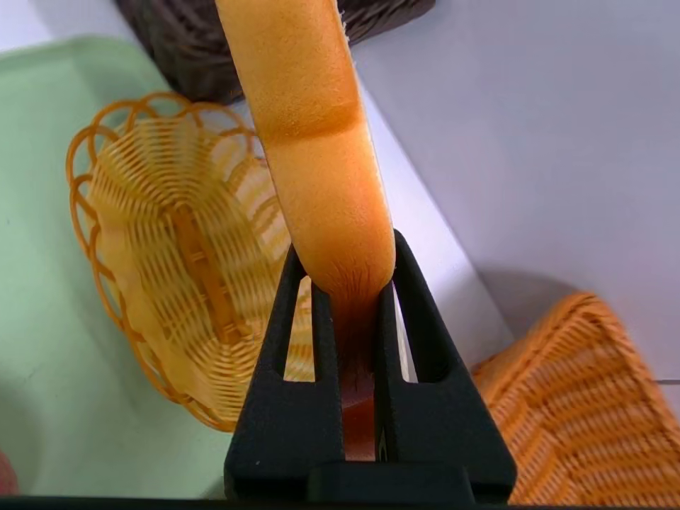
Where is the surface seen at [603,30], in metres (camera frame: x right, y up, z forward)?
(0.146, 0.125, 0.266)

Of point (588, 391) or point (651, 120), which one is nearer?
point (651, 120)

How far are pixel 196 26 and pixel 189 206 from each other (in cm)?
9.6

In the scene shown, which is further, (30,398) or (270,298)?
(270,298)

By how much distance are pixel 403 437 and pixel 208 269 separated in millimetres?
206

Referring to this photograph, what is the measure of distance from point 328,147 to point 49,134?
0.236 meters

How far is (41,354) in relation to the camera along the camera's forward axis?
220 mm

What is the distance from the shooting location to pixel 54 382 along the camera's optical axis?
22.0 cm

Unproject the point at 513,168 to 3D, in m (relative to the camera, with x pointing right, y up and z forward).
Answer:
(0.123, 0.061, 0.338)

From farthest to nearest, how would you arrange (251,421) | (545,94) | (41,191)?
(545,94) > (41,191) > (251,421)

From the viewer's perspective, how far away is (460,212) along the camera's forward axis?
387mm

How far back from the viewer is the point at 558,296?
359 mm

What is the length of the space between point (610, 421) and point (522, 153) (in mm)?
206

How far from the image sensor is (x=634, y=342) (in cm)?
33.3

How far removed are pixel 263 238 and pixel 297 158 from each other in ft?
0.597

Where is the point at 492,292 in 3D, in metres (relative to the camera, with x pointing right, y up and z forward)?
(0.128, -0.032, 0.399)

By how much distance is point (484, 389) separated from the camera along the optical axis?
256 mm

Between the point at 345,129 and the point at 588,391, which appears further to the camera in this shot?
the point at 588,391

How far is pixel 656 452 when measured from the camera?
1.117 ft

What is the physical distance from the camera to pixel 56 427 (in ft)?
0.709

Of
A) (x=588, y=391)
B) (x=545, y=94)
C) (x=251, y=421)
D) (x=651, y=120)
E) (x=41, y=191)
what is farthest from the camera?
(x=588, y=391)

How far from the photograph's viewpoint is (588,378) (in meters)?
0.347

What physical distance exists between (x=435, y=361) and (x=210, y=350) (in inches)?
7.33
